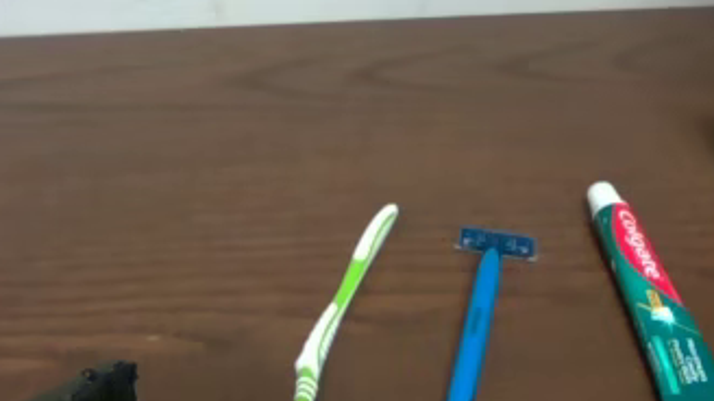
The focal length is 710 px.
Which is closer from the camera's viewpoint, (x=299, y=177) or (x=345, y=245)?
(x=345, y=245)

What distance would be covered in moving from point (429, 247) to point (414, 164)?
7.7cm

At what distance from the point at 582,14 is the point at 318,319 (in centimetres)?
41.3

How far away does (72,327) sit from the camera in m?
0.347

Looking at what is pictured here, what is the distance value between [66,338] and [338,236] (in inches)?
5.24

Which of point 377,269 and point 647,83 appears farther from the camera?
point 647,83

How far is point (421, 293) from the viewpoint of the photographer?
34.8cm

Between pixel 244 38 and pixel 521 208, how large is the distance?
300 mm

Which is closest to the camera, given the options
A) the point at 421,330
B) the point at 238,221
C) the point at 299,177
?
the point at 421,330

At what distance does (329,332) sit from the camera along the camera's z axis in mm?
321

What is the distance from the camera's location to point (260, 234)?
1.281 ft

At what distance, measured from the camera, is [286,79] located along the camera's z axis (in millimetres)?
531

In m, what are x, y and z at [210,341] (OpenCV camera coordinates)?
(-0.064, 0.062, 0.334)

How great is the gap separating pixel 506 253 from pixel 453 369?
78mm

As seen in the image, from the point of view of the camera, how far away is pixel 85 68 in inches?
21.84

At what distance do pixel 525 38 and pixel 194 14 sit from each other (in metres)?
0.275

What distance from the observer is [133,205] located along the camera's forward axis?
41.8cm

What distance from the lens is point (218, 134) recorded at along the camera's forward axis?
1.554ft

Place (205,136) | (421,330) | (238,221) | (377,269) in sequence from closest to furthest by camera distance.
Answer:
(421,330)
(377,269)
(238,221)
(205,136)

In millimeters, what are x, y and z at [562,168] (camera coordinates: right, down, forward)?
(127, -19, 423)

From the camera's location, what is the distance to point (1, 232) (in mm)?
406

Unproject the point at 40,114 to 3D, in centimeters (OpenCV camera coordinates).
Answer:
(-20.8, -5.9, 50.4)
